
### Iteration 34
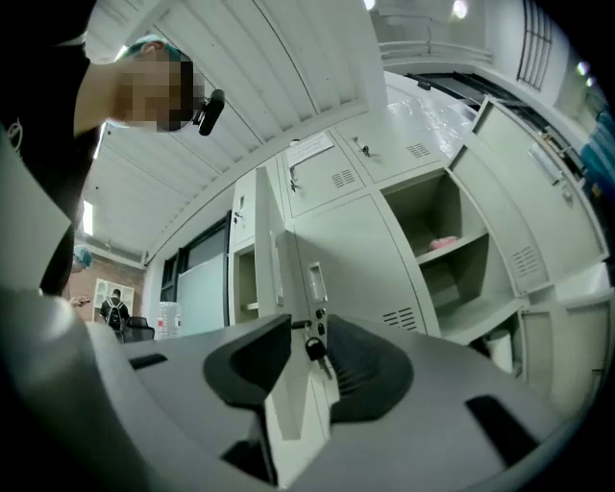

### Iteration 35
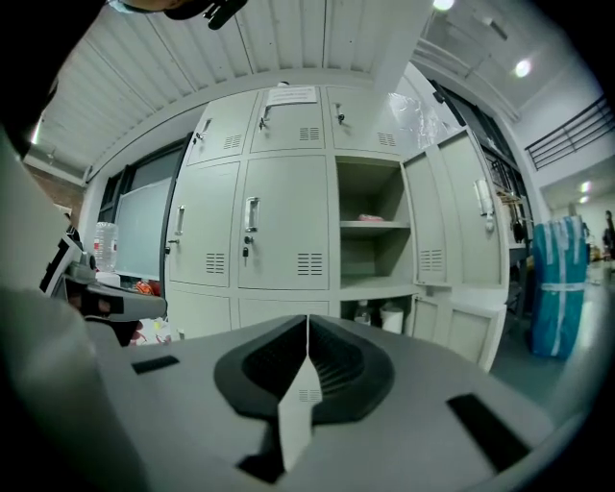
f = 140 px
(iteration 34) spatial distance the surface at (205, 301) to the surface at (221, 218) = 1281 mm
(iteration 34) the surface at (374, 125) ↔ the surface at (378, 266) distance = 602 mm
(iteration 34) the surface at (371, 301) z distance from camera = 310 mm
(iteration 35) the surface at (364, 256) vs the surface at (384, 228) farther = the surface at (364, 256)
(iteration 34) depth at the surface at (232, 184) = 1630 mm
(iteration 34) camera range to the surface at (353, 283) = 341 mm
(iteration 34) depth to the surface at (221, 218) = 2087 mm
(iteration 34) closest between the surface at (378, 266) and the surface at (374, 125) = the surface at (378, 266)
